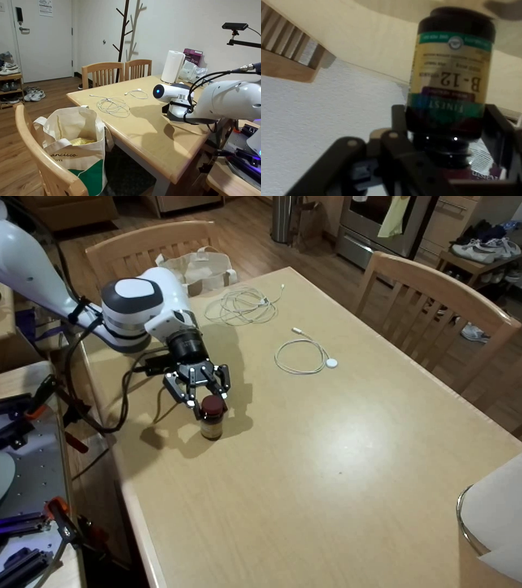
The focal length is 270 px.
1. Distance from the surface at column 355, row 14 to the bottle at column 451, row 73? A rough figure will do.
About 12 cm
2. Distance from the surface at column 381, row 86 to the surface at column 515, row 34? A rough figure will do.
About 76 cm
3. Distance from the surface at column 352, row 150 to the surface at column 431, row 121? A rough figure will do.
About 5 cm
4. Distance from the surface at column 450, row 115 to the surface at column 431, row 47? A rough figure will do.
About 4 cm
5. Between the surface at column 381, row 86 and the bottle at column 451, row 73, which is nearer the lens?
The bottle at column 451, row 73
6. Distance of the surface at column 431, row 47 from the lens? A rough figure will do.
About 15 cm
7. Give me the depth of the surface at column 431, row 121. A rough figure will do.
About 14 cm
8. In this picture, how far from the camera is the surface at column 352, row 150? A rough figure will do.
About 11 cm
